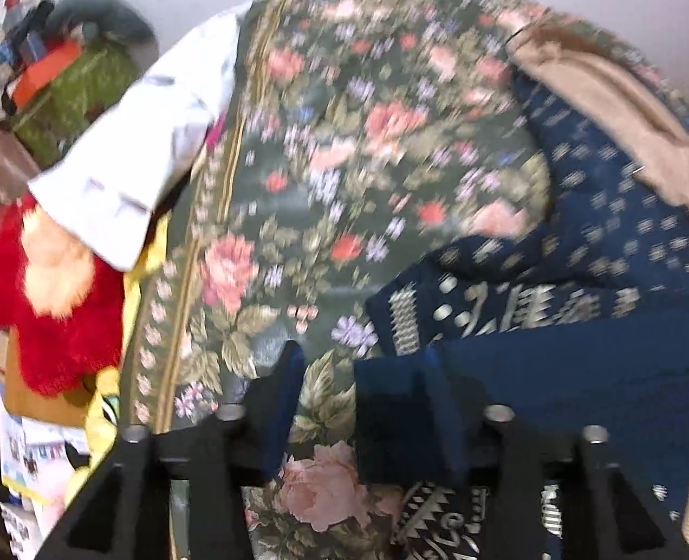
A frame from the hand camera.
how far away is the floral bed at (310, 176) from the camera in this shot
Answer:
25.1 centimetres
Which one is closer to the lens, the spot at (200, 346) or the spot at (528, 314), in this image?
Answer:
the spot at (528, 314)
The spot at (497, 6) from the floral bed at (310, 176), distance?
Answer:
43.2 centimetres
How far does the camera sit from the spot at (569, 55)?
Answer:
24.2 centimetres
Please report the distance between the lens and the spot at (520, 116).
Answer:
24.9 centimetres
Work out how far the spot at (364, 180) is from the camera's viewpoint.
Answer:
24.8 centimetres
